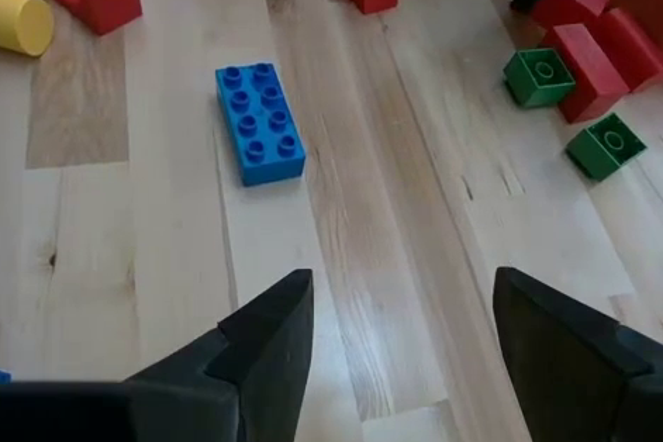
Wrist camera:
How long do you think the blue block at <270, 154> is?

6.7 cm.

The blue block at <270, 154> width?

3.2 cm.

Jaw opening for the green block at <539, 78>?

4.0 cm.

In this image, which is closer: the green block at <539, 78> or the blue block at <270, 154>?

The blue block.

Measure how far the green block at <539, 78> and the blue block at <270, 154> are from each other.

18.5 cm.

